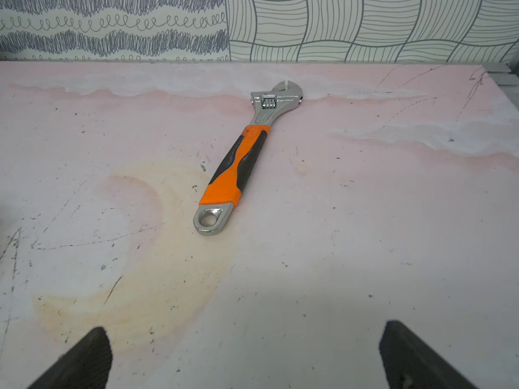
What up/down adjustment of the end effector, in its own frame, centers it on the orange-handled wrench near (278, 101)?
Up by 0.9 in

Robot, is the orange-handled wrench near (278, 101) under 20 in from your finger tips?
Yes

